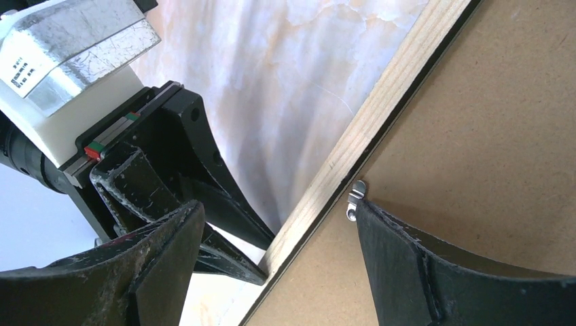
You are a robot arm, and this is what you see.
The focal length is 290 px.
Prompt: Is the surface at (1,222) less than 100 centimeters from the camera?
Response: Yes

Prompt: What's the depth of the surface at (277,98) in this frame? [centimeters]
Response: The surface at (277,98) sits about 21 centimeters away.

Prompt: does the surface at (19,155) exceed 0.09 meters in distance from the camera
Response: Yes

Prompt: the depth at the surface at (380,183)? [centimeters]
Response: 15 centimeters or so.

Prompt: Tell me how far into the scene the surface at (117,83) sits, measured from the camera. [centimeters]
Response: Roughly 14 centimeters.

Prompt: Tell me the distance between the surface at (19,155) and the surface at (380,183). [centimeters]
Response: My estimate is 20 centimeters.

